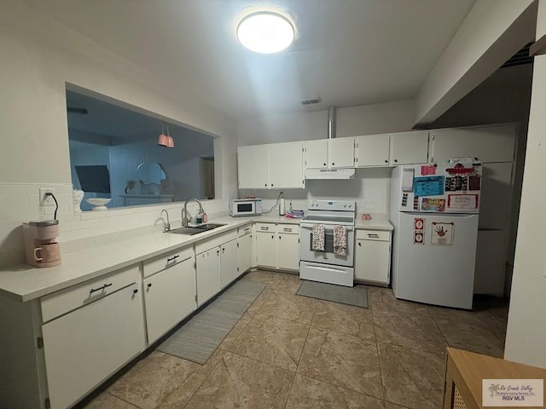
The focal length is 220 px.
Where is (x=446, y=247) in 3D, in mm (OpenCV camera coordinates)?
(1911, 474, 2426)

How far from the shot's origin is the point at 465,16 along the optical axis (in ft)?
5.22

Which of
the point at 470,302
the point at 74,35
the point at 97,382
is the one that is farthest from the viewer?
the point at 470,302

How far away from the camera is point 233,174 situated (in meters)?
4.07

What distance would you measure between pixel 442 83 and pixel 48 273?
3429 mm

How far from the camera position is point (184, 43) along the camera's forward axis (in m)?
1.89

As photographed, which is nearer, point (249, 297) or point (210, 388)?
point (210, 388)

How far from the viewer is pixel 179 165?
544 cm

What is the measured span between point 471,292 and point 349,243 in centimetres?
134

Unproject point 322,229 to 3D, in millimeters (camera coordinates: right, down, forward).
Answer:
(683, 350, 3066)

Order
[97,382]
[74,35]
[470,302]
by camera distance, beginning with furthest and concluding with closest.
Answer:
[470,302] → [74,35] → [97,382]

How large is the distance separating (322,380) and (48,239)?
6.97ft

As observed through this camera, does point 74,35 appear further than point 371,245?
No

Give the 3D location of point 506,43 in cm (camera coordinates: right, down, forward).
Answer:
(138, -95, 130)

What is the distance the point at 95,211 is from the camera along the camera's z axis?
6.41 feet

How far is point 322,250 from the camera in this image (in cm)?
312

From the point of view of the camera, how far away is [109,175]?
594 centimetres

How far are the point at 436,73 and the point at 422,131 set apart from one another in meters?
0.74

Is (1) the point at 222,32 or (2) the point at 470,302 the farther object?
(2) the point at 470,302

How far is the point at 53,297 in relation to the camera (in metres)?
1.21

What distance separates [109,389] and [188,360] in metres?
0.52

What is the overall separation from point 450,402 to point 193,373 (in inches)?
64.3

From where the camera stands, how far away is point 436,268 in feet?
8.12
